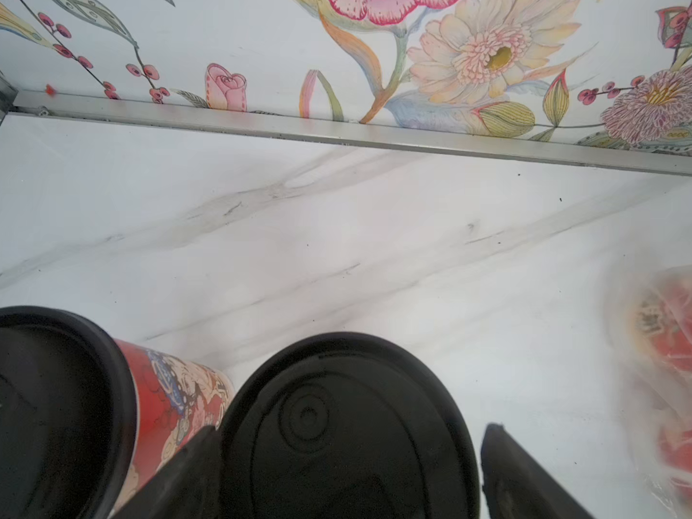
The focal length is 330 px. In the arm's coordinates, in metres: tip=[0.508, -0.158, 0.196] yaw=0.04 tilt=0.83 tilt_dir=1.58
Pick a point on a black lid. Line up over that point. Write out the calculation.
Black lid: pixel (316, 458)
Spot straight below the gripper: (345, 410)
Offset right in the image ≈ -0.009 m
Offset up in the image ≈ -0.002 m
Image right, in the arm's axes = (cos(yaw), sin(yaw)) = (cos(0.04), sin(0.04)) = (0.999, 0.040)
Image up, in the arm's axes = (-sin(yaw), cos(yaw)) = (-0.040, 0.999)
Move = offset right × image right + offset up × image up = -0.009 × (0.999, 0.040) + (-0.002) × (-0.040, 0.999) = (-0.009, -0.002) m
Goal = tip + move = (0.508, -0.158) + (-0.009, -0.002) = (0.499, -0.160) m
Distance to move = √((-0.009)² + (-0.002)²) = 0.009 m
Lined up before the move (within 0.02 m)? 0.009 < 0.02, so yes
